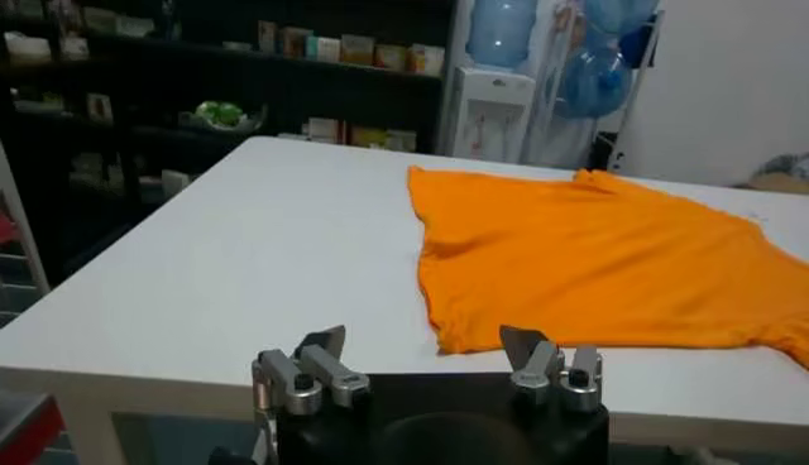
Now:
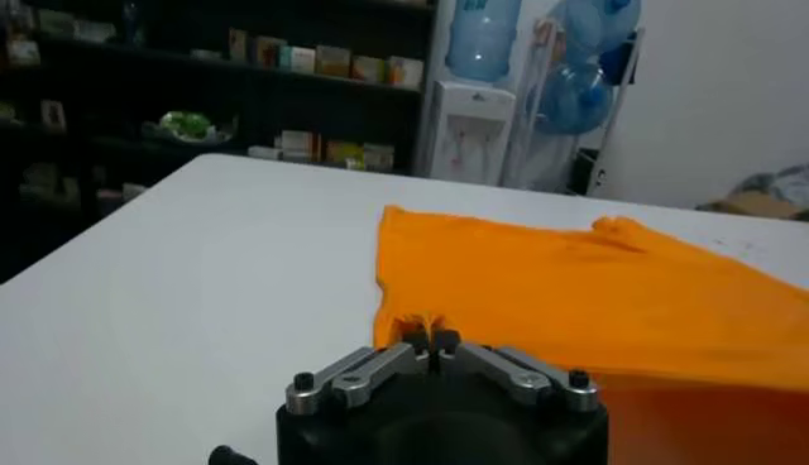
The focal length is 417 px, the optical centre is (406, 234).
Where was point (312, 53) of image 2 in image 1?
[337, 43]
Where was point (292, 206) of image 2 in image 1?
[336, 180]
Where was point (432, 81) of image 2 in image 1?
[454, 68]
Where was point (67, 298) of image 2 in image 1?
[174, 246]
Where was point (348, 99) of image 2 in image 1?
[371, 86]
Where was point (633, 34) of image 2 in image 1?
[653, 17]
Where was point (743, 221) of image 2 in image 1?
[751, 195]
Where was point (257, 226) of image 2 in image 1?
[309, 195]
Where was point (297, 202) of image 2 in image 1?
[340, 176]
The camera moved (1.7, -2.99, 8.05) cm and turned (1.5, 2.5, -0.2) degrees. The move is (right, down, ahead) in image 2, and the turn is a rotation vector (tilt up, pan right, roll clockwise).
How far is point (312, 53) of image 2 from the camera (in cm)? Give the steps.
Same point in image 1: (337, 43)
Lens distortion: small
Without the rotation = (337, 43) rotated by (-1.5, -2.5, 0.2) degrees = (320, 54)
Shift in x = 320 - 312 = 8 px, too small to triangulate
Depth by eye ~ 177.6 cm
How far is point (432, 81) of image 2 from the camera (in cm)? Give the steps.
Same point in image 1: (454, 68)
Lens distortion: small
Without the rotation = (454, 68) rotated by (-1.5, -2.5, 0.2) degrees = (436, 81)
Shift in x = 436 - 432 = 4 px, too small to triangulate
Depth by eye ~ 183.3 cm
